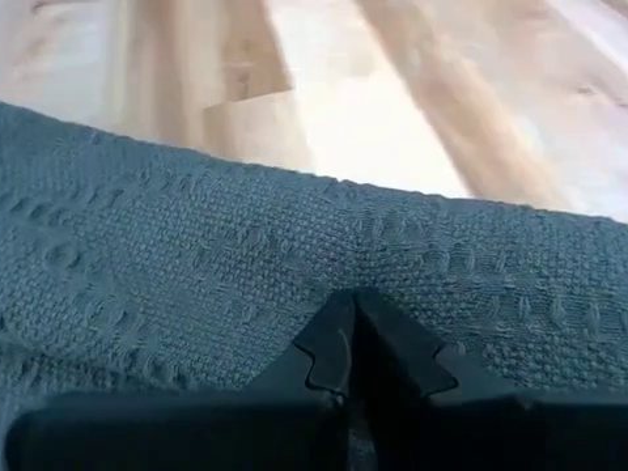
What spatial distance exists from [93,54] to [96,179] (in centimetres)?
10.1

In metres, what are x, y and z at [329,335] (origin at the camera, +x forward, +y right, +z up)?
(0.077, 0.003, -0.018)

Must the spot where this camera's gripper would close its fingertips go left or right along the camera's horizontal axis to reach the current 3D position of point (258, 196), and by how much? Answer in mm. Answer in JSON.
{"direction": "left", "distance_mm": 28}

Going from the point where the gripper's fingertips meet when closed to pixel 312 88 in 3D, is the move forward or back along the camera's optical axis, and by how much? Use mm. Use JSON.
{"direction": "forward", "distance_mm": 68}

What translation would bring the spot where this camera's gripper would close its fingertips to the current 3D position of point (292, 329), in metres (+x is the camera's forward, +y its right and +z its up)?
(-0.001, -0.017, -0.004)

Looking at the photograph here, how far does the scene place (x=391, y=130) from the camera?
162 millimetres

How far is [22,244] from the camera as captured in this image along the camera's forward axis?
0.12 meters

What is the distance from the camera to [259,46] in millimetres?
194

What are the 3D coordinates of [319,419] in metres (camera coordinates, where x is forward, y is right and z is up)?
(0.034, 0.000, -0.015)

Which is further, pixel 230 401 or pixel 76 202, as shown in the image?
pixel 76 202

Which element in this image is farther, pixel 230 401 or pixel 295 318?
pixel 295 318

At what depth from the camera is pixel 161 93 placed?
0.593 ft

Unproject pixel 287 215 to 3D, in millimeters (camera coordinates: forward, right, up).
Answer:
(121, -8, 6)

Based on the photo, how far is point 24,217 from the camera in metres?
0.13

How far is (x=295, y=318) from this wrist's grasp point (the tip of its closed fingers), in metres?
0.02

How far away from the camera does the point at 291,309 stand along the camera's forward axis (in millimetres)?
111

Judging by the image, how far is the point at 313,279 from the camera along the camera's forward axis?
0.372ft

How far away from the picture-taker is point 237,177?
132 mm

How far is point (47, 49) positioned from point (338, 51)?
5.54 inches

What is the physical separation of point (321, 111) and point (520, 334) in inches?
4.35

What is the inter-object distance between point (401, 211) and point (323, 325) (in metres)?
0.05

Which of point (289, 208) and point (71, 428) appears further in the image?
point (289, 208)

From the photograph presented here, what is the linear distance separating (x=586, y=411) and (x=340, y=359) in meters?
0.04

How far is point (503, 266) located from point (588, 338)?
0.03m

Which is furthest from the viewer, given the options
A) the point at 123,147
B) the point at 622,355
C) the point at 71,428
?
the point at 123,147

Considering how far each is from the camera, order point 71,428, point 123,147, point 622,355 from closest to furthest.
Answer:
point 71,428, point 622,355, point 123,147

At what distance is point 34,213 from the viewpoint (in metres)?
0.13
